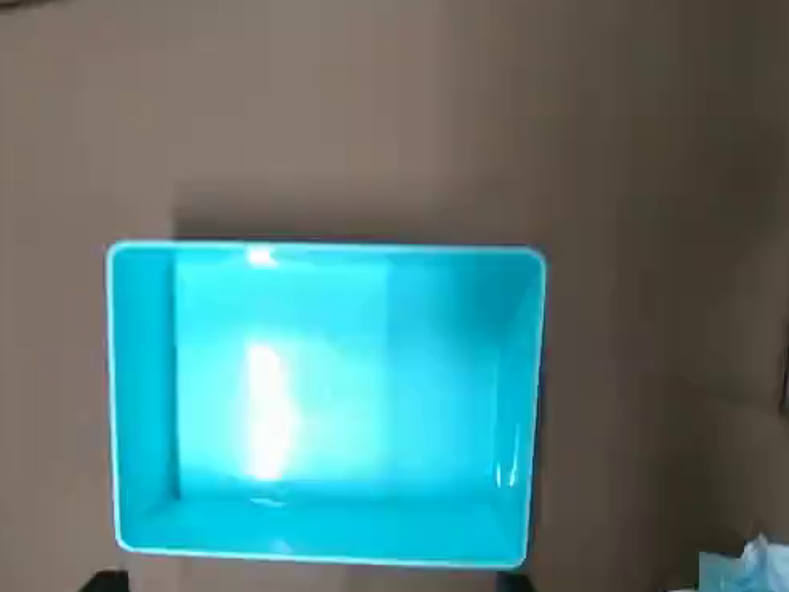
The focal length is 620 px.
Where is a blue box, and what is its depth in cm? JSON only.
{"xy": [323, 401], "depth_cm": 56.9}
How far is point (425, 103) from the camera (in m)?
0.530
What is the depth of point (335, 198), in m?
0.544
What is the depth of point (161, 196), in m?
0.551
